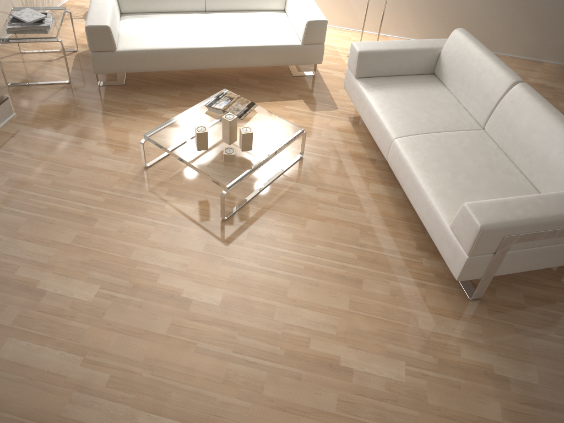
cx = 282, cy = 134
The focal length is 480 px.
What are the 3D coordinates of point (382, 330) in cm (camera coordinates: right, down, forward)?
(48, 94, 231)

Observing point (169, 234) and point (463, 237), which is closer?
point (463, 237)

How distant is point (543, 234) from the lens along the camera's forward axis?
7.31 ft

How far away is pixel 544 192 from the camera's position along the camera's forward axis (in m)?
2.54

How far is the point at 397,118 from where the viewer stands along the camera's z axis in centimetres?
304

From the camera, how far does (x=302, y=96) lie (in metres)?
3.89

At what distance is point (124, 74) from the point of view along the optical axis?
394 centimetres

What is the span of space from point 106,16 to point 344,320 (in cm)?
260

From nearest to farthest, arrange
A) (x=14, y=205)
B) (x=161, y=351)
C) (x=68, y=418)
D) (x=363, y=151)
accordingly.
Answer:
(x=68, y=418), (x=161, y=351), (x=14, y=205), (x=363, y=151)

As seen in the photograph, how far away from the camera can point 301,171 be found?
3168 mm

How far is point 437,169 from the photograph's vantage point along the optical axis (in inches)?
105

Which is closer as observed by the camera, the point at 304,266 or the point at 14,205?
the point at 304,266

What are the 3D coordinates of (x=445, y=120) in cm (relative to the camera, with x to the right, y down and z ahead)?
(103, -8, 304)

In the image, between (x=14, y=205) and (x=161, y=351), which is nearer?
(x=161, y=351)

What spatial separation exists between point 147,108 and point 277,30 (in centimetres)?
120

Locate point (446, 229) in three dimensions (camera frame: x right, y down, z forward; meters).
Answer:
(0.81, 0.47, 2.38)

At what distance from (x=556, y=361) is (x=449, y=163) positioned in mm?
1066

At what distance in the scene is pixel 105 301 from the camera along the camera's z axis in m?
2.32

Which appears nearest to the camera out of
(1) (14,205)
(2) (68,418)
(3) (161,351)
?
(2) (68,418)

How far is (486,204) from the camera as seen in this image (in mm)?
2214

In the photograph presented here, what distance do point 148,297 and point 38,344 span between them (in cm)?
50

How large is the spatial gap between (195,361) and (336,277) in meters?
0.82

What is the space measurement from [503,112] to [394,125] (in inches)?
24.8
